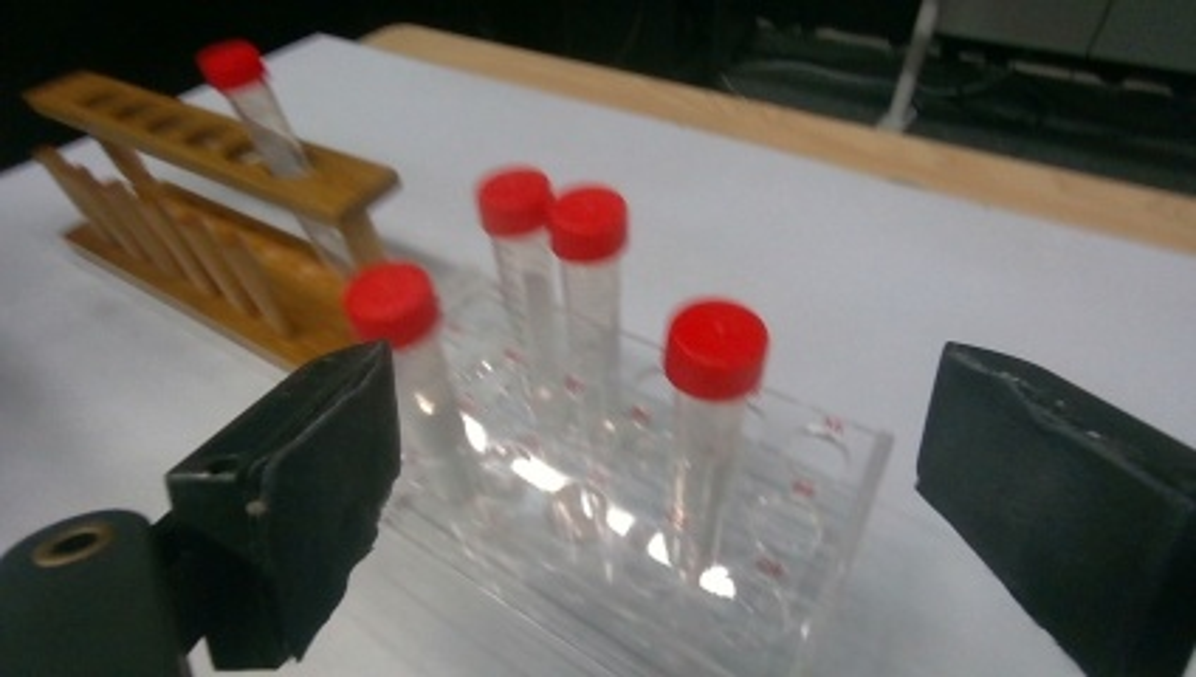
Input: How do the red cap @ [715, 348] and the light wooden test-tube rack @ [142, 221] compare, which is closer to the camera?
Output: Closer: the red cap
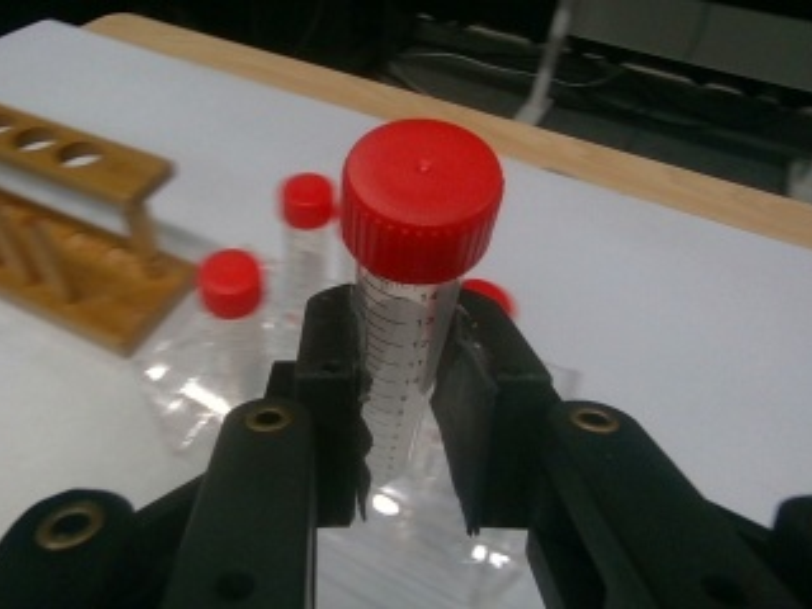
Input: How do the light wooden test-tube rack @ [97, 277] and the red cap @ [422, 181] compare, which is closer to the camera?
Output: Closer: the red cap
